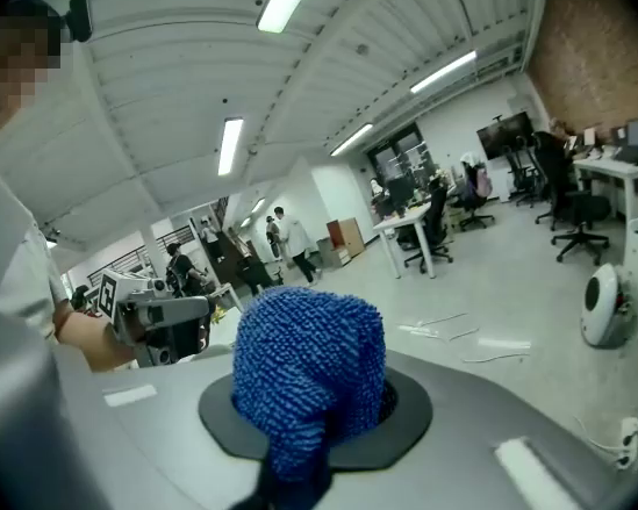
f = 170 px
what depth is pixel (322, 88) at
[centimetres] 195.2 cm
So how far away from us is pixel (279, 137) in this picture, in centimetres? 286.5 cm
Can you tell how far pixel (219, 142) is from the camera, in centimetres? 218.1 cm
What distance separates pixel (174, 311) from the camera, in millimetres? 170 mm
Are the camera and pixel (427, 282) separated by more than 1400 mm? yes
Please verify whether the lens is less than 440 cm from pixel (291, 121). yes
